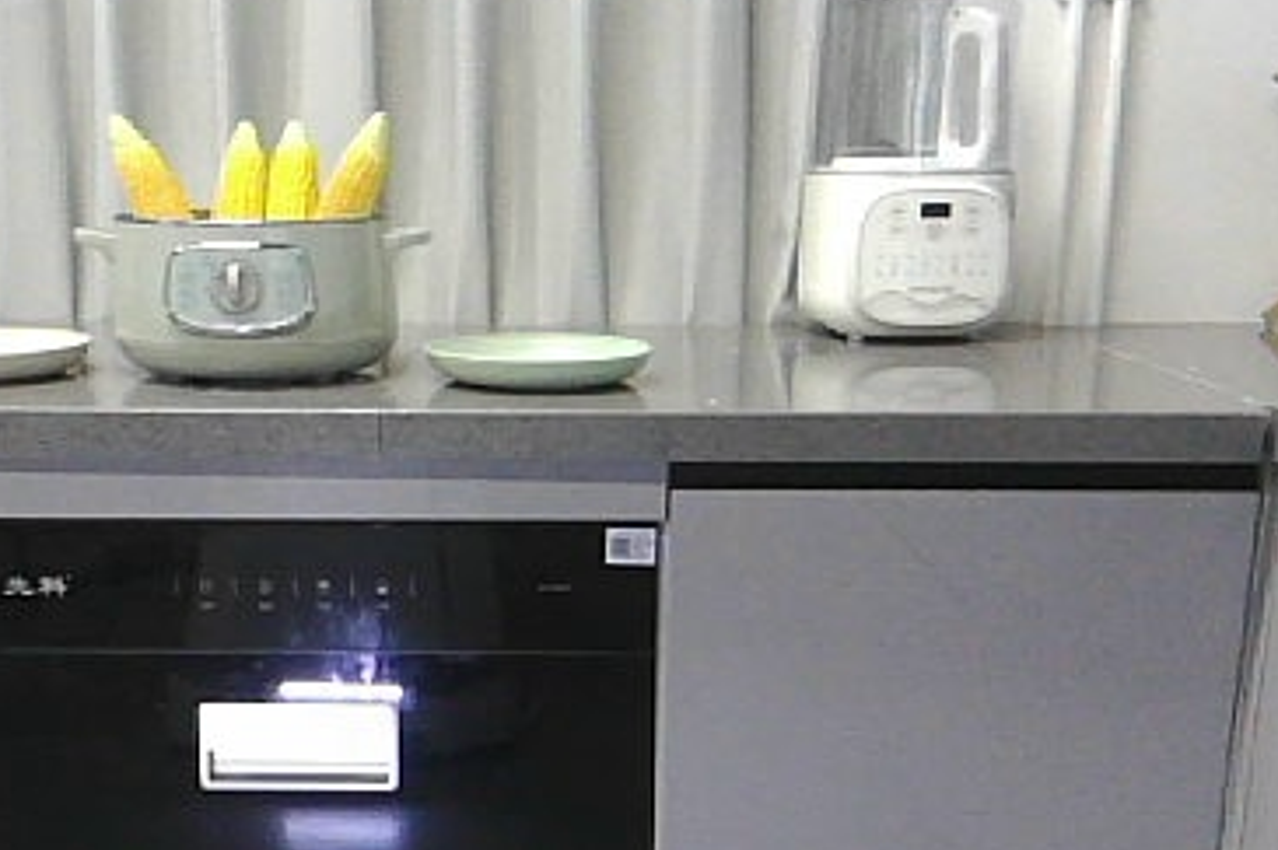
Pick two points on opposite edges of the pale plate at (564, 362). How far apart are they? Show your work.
Real size ≈ 17.5 cm
Endpoints: (432, 362), (642, 362)
Size in pixels = 642 - 432 = 210 px
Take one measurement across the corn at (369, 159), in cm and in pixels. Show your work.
Real size ≈ 8.6 cm
Endpoints: (342, 214), (387, 123)
Size in pixels = sqrt((387 - 342)^2 + (214 - 123)^2) = 102 px
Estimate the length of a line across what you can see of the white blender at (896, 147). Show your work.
Real size ≈ 20.9 cm
Endpoints: (815, 147), (1007, 149)
Size in pixels = sqrt((1007 - 815)^2 + (149 - 147)^2) = 192 px
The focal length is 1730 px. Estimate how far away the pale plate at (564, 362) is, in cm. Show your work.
Depth = focal length * real size / size in pixels = 1730 * 17.5 / 210 = 144.2 cm
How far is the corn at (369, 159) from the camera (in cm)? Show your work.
Depth = focal length * real size / size in pixels = 1730 * 8.6 / 102 = 145.9 cm
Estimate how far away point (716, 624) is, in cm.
138.5
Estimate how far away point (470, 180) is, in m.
1.88
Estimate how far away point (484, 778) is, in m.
1.43
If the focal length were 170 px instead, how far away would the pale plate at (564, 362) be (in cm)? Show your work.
Depth = focal length * real size / size in pixels = 170 * 17.5 / 210 = 14.2 cm
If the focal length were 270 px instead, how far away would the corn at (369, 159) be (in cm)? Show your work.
Depth = focal length * real size / size in pixels = 270 * 8.6 / 102 = 22.8 cm
